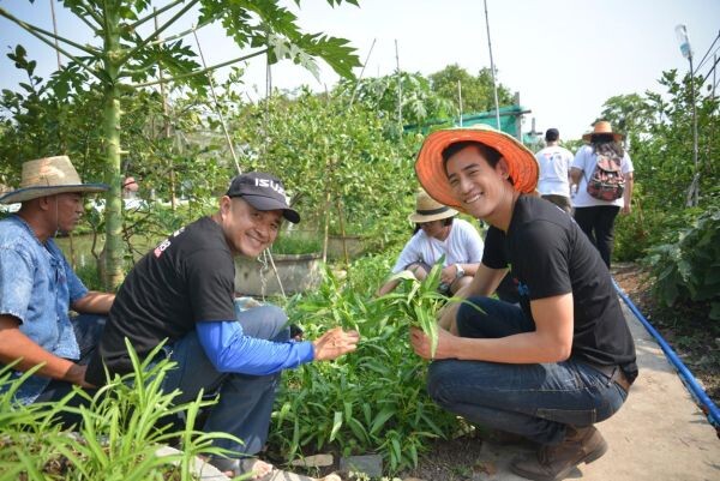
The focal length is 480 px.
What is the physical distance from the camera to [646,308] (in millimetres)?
4559

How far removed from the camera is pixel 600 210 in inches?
207

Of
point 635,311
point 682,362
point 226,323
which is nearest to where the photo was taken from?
point 226,323

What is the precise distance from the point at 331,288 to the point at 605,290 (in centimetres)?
125

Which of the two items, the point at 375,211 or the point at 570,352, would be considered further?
the point at 375,211

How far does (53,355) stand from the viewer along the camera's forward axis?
202 cm

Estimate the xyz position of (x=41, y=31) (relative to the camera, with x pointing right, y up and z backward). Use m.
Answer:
(-1.71, 1.12, -2.56)

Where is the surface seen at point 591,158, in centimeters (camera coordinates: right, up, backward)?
(260, 92, -537)

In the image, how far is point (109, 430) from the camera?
1414 millimetres

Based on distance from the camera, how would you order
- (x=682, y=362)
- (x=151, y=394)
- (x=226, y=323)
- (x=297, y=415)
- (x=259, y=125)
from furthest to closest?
(x=259, y=125) → (x=682, y=362) → (x=297, y=415) → (x=226, y=323) → (x=151, y=394)

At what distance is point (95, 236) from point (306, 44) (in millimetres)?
2587

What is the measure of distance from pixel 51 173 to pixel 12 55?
4.37 ft

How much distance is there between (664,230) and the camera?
225 inches

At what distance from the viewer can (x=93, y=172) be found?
3734 millimetres

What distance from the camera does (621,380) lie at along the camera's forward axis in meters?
2.08

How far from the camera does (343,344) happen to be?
2.10m

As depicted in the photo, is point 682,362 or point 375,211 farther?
point 375,211

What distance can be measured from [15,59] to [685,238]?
5.03 m

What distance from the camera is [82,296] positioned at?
2670 millimetres

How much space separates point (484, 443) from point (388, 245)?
4.75 meters

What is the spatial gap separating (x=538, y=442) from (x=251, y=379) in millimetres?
1329

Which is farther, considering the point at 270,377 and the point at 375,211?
the point at 375,211

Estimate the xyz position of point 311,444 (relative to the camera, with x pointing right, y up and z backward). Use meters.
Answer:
(-0.24, -1.03, -2.39)
